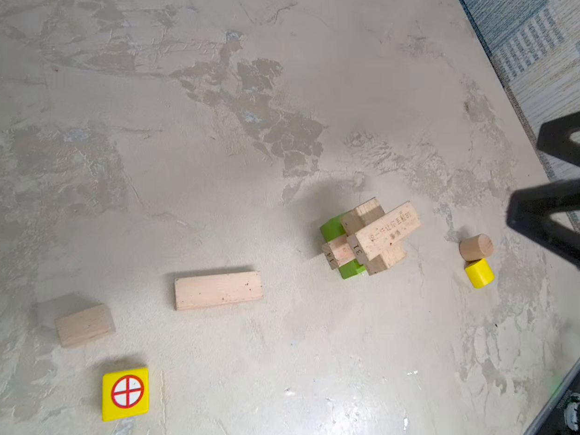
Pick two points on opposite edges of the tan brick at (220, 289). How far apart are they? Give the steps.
Actual span ~ 7.4 cm
Opposite edges: (174, 294), (262, 286)
Span in pixels = sqrt((262 - 174)**2 + (294 - 286)**2) = 88 px
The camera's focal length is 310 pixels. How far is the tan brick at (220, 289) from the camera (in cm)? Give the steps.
Depth = focal length * actual span / span in pixels = 310 * 7.4 / 88 = 26.1 cm
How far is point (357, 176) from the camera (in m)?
0.39
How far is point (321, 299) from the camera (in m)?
0.33
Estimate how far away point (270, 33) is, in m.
0.39
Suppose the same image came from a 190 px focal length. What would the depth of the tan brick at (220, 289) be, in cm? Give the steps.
Depth = focal length * actual span / span in pixels = 190 * 7.4 / 88 = 16.0 cm
